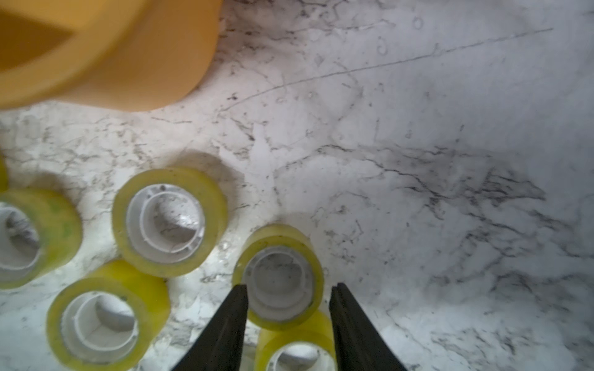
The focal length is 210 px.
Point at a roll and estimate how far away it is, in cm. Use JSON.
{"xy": [170, 204], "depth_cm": 11.4}
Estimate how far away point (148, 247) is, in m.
0.102
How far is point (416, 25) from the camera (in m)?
0.111
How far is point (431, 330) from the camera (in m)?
0.127
